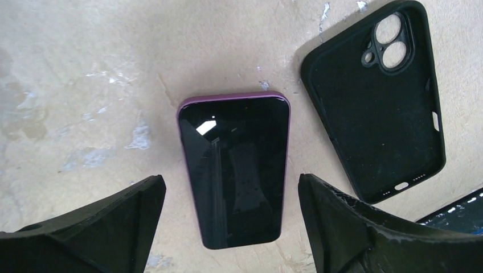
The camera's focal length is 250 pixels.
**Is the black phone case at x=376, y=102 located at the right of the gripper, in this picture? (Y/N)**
Y

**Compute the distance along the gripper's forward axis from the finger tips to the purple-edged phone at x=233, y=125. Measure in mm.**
approx. 30 mm

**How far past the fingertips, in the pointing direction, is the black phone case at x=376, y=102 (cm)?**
approx. 5.0 cm

